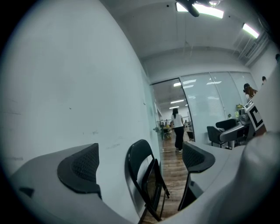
* **depth to pixel (111, 76):** 0.4 metres
* **depth at pixel (177, 155):** 1.7 metres
* **pixel (198, 124) distance to camera:** 1.4 metres
